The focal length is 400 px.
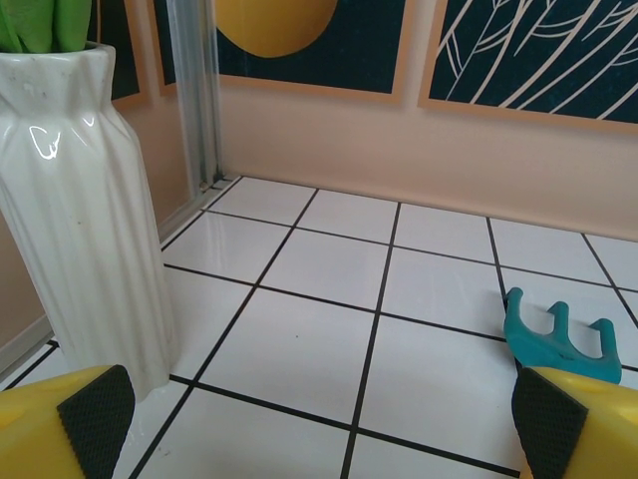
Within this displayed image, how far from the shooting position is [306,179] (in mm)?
524

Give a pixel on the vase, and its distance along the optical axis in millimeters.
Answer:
(85,200), 156 millimeters

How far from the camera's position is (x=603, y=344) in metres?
0.265

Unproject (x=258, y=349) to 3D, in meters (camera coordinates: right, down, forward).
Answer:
(-0.039, 0.072, 0.264)

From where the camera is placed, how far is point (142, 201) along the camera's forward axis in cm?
17.9

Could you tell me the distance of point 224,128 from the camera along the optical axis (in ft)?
1.709

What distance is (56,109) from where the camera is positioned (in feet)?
0.461

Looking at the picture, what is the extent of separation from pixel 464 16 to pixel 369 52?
3.95 inches

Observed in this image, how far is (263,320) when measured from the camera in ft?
0.941

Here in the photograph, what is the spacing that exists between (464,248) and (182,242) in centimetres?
27.0

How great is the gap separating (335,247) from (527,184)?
0.817 ft

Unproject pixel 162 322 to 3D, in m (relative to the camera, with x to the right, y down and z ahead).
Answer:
(-0.088, 0.046, 0.224)

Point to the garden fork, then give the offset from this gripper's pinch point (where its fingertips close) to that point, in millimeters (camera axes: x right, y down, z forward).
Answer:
(558, 334), offset (160, 28, 168)

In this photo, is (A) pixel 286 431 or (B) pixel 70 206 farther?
(A) pixel 286 431

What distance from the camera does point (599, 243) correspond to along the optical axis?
40.9 cm

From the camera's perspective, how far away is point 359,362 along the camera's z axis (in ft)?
0.851

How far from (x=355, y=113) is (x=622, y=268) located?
0.318m

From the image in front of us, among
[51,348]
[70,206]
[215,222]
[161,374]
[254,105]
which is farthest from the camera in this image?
[254,105]
